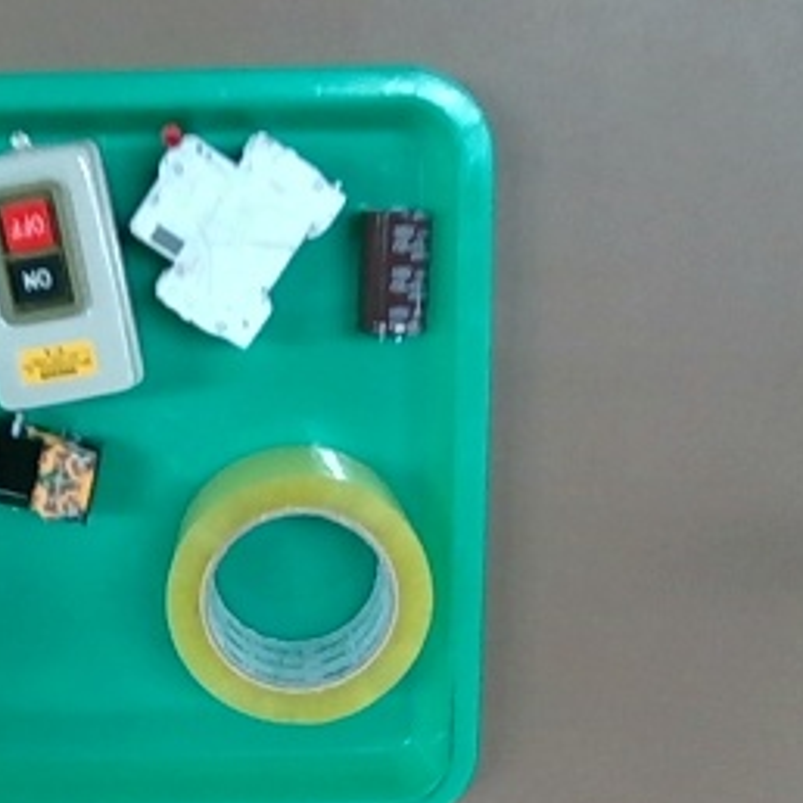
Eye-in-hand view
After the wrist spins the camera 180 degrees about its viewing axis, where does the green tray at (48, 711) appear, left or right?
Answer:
right
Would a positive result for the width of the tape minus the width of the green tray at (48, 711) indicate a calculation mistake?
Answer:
yes
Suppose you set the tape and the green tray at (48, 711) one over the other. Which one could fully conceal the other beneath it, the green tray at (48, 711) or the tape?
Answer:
the green tray
